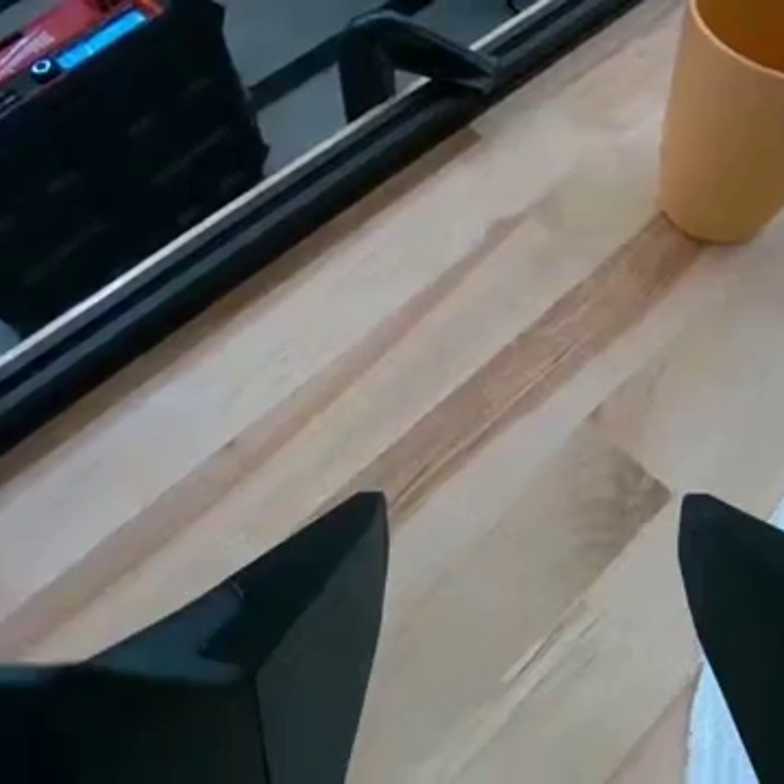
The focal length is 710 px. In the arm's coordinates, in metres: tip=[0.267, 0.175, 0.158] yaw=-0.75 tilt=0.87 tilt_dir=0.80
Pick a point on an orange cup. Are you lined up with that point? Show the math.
Orange cup: pixel (778, 109)
Going straight down, the gripper lands at: (488, 675)
Gap right in the image ≈ 0.109 m
Gap up in the image ≈ 0.189 m
Image right, in the arm's axes = (cos(yaw), sin(yaw)) = (cos(-0.75), sin(-0.75)) = (0.732, -0.682)
Image up, in the arm's axes = (-sin(yaw), cos(yaw)) = (0.682, 0.732)
Move = gap right · image right + gap up · image up = 0.109 · (0.732, -0.682) + 0.189 · (0.682, 0.732) = (0.209, 0.064) m
Goal = tip + move = (0.267, 0.175) + (0.209, 0.064) = (0.476, 0.239) m
Length of the move = √(0.209² + 0.064²) = 0.219 m
Lined up (within 0.02 m)? 0.219 ≥ 0.02, so no
